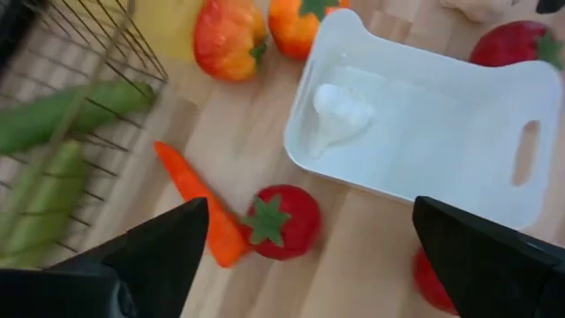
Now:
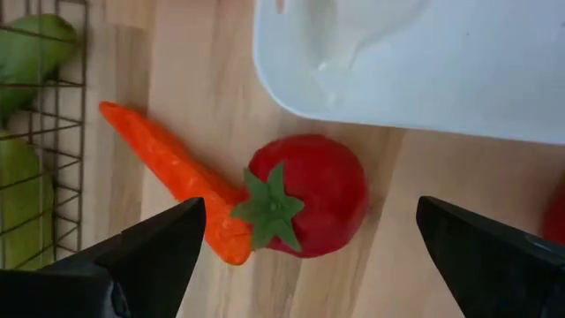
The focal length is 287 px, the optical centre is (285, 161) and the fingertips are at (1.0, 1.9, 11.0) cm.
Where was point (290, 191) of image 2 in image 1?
[283, 208]
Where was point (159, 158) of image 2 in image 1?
[186, 185]
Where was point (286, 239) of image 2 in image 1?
[273, 239]
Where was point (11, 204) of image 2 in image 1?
[44, 191]
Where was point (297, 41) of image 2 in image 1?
[300, 132]
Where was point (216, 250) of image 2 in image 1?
[213, 255]
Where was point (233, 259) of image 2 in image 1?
[224, 262]
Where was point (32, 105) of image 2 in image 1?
[93, 130]
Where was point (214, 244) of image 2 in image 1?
[213, 250]
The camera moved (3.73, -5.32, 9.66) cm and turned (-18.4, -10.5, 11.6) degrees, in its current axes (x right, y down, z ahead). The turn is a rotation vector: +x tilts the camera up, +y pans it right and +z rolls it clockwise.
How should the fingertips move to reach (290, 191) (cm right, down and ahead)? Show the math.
Same point in image 1: (283, 208)
Lens distortion: small
With the camera's turn undone = (283, 208) rotated by (18.4, 10.5, -11.6) degrees = (336, 109)
Shift in y = 109 − 191 = -82 px
Pixels from centre = 109 − 161 = -52 px
Depth = (focal length × move down − pixels from centre × move ahead) / shift = (287 × (-5.32) − (-52) × 9.66) / (-82) = (-1526.84 − (-502.32)) / (-82) = -1024.52 / (-82) = 12.5 cm
Right of the camera = (x − centre x) × depth / focal length = (290 − 285) × 12.5 / 287 = 0.2 cm
Down from the camera = (y − centre y) × depth / focal length = (191 − 161) × 12.5 / 287 = 1.3 cm
From the fingertips = (right, down, depth) − fingertips = (0.2, 1.3, 12.5) − (1.0, 1.9, 11.0) = (-0.8, -0.6, 1.5) cm
If I closed now, would that point be between the fingertips? no
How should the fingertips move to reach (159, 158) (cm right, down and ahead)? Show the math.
Same point in image 1: (186, 185)
Lens distortion: small
With the camera's turn undone = (186, 185) rotated by (18.4, 10.5, -11.6) degrees = (238, 107)
Shift in x = 238 − 159 = 79 px
Pixels from centre = 238 − 285 = -47 px
Depth = (focal length × move right − pixels from centre × move ahead) / shift = (287 × 3.73 − (-47) × 9.66) / 79 = (1070.51 − (-454.02)) / 79 = 1524.53 / 79 = 19.3 cm
Right of the camera = (x − centre x) × depth / focal length = (159 − 285) × 19.3 / 287 = -8.5 cm
Down from the camera = (y − centre y) × depth / focal length = (158 − 161) × 19.3 / 287 = -0.2 cm
From the fingertips = (right, down, depth) − fingertips = (-8.5, -0.2, 19.3) − (1.0, 1.9, 11.0) = (-9.5, -2.1, 8.3) cm
If I closed now, would that point be between the fingertips? no
